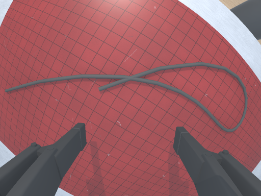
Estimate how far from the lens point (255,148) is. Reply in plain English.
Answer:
It's about 17 cm away.
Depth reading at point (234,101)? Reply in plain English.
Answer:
15 cm or so.
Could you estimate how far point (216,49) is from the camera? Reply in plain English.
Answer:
It's 14 cm away.
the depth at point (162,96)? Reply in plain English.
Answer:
15 cm, roughly.
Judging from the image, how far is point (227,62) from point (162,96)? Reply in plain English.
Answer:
Around 10 cm, point to point.
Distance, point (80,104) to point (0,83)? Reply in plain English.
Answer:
Roughly 16 cm in a straight line.
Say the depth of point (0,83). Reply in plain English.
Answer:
It's about 15 cm away.
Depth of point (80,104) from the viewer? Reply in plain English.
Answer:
It's roughly 16 cm from the lens.
